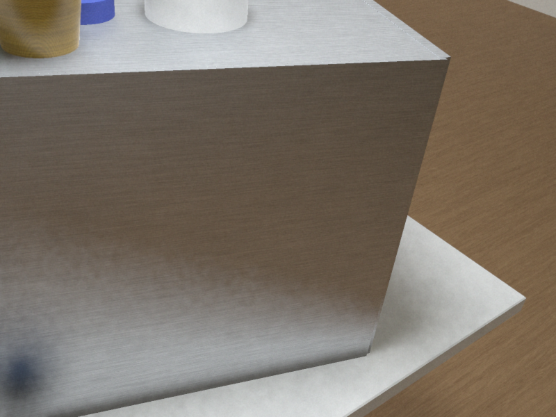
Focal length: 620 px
Is the spot at (530, 263) less than 1.2 meters away from where the picture was taken? Answer yes or no. no
What's the difference between how far the spot at (436, 181) is and how far the spot at (233, 374) is from the camera? Use m. 1.955 meters
Tell me whether the spot at (240, 98) is closer to the camera than the spot at (258, 0). Answer yes or no. yes
How much more distant than the spot at (210, 151) is the spot at (226, 347)? Use m. 0.157 meters
How far do you reckon the spot at (530, 263) is from the spot at (210, 151)? Use m. 2.017 meters
